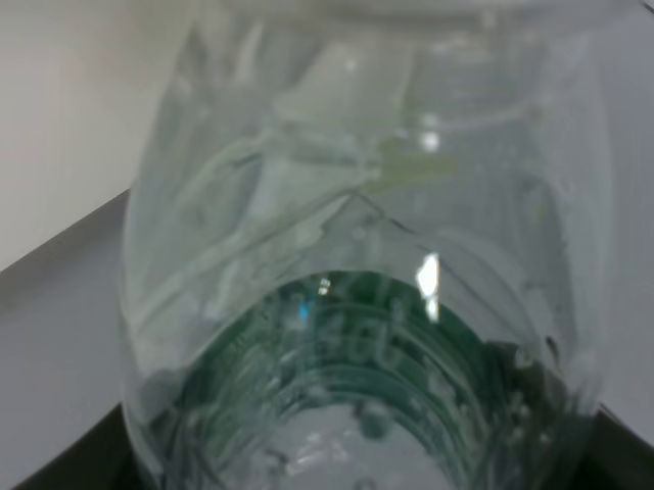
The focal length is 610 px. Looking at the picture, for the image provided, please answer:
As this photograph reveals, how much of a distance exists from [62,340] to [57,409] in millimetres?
40

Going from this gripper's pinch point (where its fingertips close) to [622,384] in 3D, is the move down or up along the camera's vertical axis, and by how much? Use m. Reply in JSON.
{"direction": "down", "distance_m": 0.046}

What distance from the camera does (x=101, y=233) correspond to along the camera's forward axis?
39.2cm

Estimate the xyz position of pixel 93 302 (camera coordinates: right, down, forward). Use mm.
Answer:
(-137, 32, 369)

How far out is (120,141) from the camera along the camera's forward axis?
34.9cm

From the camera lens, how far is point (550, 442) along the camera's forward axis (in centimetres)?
9.1

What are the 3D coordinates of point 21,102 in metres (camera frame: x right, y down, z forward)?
(-0.129, -0.062, 0.264)

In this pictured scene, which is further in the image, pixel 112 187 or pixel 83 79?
pixel 112 187

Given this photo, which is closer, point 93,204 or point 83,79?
point 83,79

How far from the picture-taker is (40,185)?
319 mm

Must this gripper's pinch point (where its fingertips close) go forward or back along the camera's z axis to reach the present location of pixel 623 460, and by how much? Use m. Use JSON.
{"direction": "back", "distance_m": 0.040}

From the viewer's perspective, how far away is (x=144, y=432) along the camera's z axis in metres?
0.088

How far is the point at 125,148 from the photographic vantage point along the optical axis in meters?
0.358

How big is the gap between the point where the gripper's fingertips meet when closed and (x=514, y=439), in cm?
3.1

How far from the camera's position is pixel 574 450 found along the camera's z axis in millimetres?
84

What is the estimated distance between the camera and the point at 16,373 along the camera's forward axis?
34.3 centimetres

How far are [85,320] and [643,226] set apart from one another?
0.339 metres

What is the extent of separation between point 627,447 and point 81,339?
13.01 inches

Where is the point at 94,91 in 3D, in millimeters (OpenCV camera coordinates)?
(-110, -75, 297)

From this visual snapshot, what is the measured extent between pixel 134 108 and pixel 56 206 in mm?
71

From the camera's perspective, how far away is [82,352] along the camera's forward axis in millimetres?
355

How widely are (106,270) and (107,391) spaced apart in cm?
7.5

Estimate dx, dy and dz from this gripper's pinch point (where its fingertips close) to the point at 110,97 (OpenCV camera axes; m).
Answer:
(-0.112, -0.107, 0.192)

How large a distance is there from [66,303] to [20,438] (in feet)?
0.257
